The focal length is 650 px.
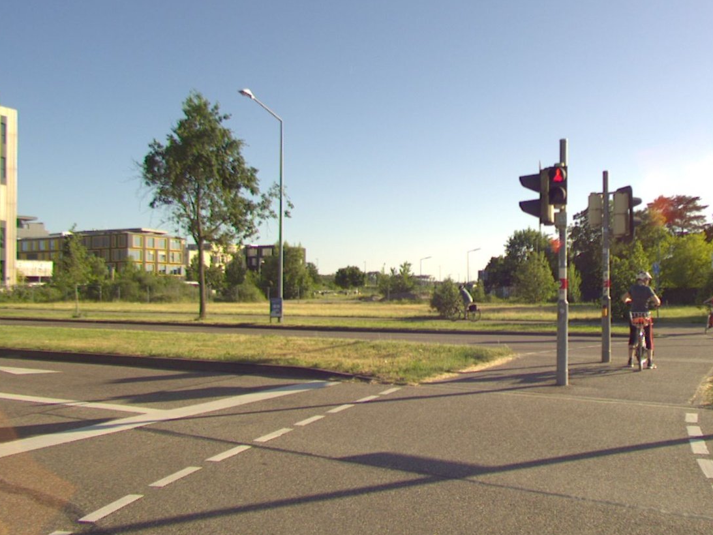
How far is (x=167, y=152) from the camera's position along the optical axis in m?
32.5

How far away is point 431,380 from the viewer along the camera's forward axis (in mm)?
10055

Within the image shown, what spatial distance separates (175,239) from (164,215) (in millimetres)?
1457

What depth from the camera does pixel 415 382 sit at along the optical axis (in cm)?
965

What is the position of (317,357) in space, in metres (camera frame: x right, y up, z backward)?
(-0.75, -1.75, -13.21)

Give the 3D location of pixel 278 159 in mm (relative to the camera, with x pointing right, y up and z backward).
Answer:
(-3570, 4949, -31633)

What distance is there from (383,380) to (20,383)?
5.98m

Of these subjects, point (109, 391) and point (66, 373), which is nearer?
point (109, 391)

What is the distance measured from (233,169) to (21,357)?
20.0 m

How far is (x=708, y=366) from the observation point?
10.8m

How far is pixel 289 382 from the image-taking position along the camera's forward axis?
10.3 metres

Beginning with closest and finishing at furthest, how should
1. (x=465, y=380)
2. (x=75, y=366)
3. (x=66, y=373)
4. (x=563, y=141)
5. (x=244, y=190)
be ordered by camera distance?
(x=563, y=141) < (x=465, y=380) < (x=66, y=373) < (x=75, y=366) < (x=244, y=190)

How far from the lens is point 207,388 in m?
9.90

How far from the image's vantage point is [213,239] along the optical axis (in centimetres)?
3458

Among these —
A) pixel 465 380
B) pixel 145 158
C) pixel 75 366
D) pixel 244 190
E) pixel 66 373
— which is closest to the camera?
pixel 465 380

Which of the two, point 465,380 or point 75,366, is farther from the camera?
point 75,366

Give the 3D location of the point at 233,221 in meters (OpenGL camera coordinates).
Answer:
(-5.78, 2.15, -32.42)

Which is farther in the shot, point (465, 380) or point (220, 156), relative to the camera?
point (220, 156)

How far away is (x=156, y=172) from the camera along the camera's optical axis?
119ft

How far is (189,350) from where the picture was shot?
14.3 metres

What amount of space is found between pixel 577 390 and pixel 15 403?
24.6ft

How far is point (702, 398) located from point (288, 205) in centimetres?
2795

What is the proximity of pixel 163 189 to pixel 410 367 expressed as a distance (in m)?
25.5
